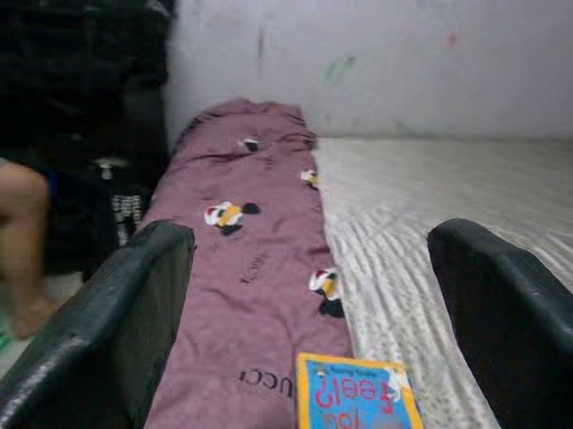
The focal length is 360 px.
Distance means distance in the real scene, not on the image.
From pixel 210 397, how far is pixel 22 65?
1.009 metres

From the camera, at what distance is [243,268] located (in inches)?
27.07

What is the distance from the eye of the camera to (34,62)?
95.4cm

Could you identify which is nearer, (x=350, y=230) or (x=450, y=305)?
(x=450, y=305)

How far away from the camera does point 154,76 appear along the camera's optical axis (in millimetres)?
1066

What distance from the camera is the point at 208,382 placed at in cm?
41.2

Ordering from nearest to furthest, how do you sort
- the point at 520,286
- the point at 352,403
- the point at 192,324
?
the point at 520,286
the point at 352,403
the point at 192,324

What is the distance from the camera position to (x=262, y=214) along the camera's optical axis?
2.844 feet

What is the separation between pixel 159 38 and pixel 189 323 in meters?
0.894

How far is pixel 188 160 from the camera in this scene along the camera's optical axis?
43.29 inches

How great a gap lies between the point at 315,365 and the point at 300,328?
3.13 inches

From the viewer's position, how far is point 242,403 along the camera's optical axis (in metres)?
0.405

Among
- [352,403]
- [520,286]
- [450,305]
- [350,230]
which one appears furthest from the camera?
[350,230]

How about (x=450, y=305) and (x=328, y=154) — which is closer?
(x=450, y=305)

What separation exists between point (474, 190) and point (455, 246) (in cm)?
109.2

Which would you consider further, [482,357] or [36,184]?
[36,184]

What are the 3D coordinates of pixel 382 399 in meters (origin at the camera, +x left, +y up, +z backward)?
(-0.119, -0.235, -0.458)

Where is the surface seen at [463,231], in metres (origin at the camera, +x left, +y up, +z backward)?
(-0.043, -0.005, -0.090)

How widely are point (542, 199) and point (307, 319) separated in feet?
2.731

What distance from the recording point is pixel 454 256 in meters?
0.089

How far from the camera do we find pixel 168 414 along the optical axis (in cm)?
37.7

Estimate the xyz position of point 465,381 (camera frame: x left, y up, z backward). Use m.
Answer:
(-0.243, -0.234, -0.504)

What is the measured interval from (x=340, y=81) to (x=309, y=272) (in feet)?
3.105
